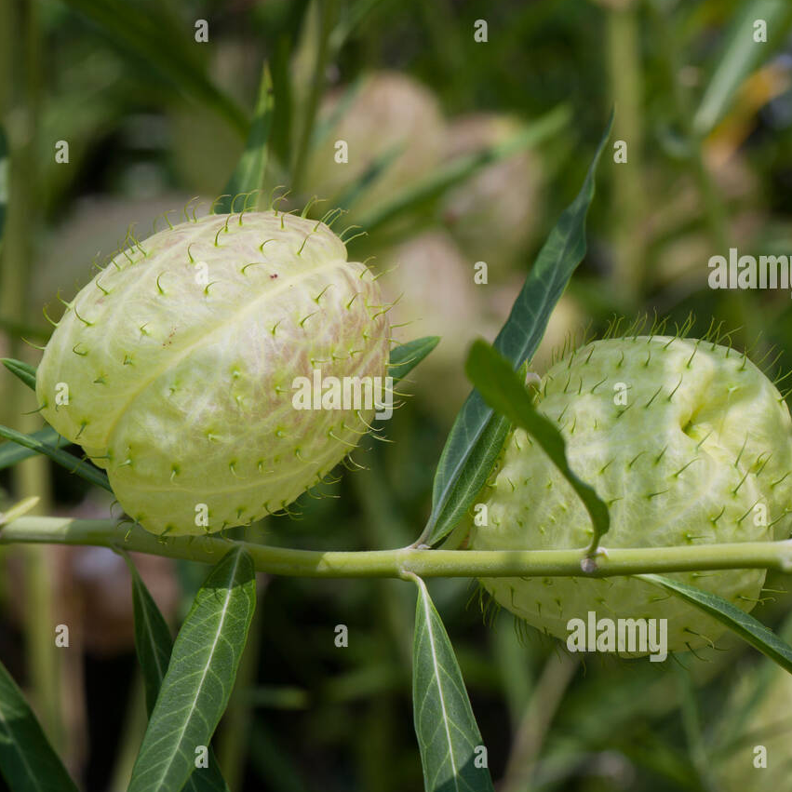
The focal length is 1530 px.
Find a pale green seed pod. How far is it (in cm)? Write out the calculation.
Location: (218, 369)
Edge pixels: (85, 449), (370, 275)
Size in the image = √((370 - 85)² + (449 - 275)²) = 334 px
Real size ≈ 5.8 cm
Depth = focal length × real size / size in the image = 1530 × 5.8 / 334 = 26.6 cm
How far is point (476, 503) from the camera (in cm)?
29.7
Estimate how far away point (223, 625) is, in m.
0.27
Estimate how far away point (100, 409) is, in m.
0.27
